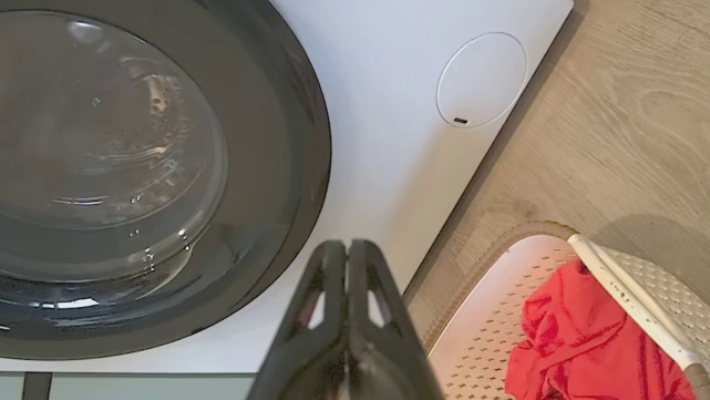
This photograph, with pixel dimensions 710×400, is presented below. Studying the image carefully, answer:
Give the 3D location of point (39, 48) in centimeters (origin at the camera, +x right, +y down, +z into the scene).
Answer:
(-26.6, -12.7, 44.0)

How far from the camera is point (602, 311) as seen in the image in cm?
44.9

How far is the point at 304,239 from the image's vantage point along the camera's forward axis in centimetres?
60.3

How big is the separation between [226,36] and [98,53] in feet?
0.395

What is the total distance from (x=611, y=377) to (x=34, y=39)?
54.5cm

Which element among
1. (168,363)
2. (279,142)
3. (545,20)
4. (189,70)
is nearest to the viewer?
(189,70)

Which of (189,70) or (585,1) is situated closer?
(189,70)

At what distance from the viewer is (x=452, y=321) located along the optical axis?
520 millimetres

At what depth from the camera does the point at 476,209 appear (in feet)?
2.339

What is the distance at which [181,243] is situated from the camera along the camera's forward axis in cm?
59.9

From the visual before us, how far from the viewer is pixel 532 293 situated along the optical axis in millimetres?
507

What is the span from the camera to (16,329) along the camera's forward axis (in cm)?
56.6

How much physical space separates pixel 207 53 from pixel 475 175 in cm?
40.1

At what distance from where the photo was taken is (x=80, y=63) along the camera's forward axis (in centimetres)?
46.1

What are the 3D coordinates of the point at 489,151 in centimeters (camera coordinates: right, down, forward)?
(17.1, -6.3, 70.5)

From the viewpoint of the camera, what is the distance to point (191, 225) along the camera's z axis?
591mm

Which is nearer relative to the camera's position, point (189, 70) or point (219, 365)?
point (189, 70)

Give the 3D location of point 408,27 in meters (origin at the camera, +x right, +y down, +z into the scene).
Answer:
(0.051, -0.169, 0.525)

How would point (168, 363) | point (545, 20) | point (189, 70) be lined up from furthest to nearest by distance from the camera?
point (168, 363)
point (545, 20)
point (189, 70)

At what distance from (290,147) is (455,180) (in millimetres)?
242

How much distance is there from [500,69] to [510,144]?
115 millimetres

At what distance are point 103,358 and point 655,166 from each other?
65.4 centimetres

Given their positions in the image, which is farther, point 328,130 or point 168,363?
point 168,363
